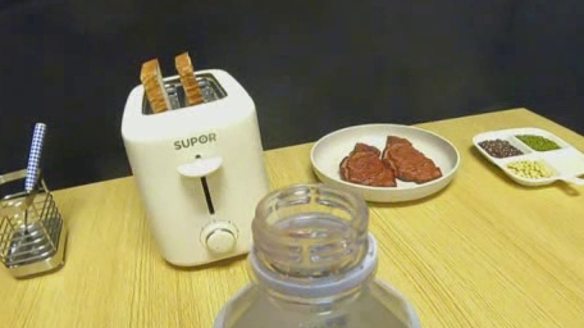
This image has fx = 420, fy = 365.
How wide do my fingers need to spread to hold the white toaster at [192, 144] in metres? Number only.

0.116

